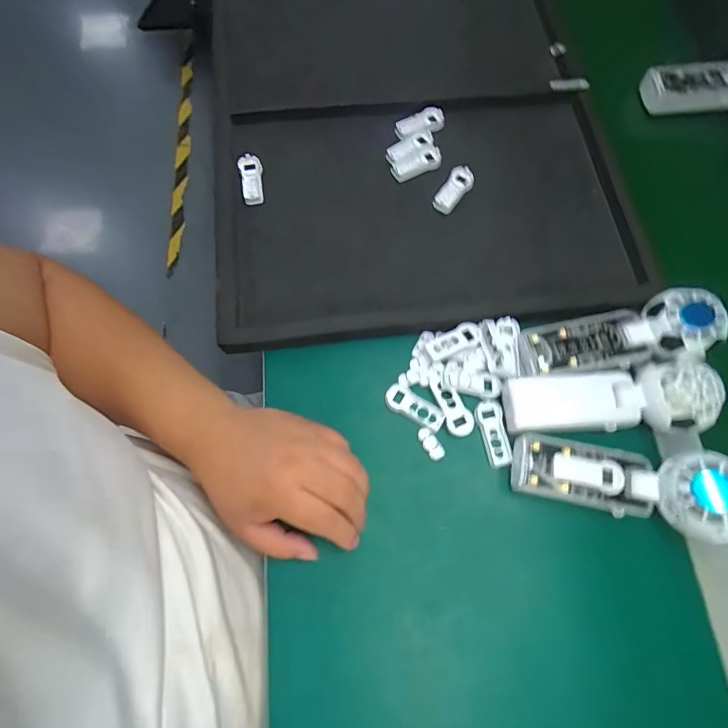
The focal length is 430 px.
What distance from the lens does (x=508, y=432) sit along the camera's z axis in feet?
1.245

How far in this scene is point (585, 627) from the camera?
1.076 ft

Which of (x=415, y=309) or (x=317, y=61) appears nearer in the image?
(x=415, y=309)

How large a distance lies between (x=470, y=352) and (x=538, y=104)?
0.302 meters

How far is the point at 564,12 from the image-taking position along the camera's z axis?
58.1cm

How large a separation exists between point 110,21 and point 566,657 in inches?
98.50

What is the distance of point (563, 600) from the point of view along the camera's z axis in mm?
338

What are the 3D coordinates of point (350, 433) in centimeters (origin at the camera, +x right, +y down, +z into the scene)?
(-1.2, 6.3, 38.9)

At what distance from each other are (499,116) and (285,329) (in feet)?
1.116

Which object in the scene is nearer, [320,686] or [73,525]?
[73,525]

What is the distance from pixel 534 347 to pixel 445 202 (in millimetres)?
177

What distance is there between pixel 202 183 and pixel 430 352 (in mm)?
1247

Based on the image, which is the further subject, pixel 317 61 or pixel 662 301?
pixel 317 61

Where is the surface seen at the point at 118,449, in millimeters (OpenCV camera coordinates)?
(-175, 61, 306)

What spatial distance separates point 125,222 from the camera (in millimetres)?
1571

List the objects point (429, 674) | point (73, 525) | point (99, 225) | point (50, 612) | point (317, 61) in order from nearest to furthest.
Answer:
point (50, 612)
point (73, 525)
point (429, 674)
point (317, 61)
point (99, 225)

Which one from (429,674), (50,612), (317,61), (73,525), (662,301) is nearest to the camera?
(50,612)

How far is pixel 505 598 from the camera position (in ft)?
1.123

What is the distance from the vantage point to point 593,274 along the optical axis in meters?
0.420

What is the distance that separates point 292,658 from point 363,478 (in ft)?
0.517

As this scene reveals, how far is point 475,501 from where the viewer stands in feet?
1.197

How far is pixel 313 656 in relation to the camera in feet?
1.120

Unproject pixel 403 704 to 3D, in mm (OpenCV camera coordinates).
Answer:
(30, 255, 321)
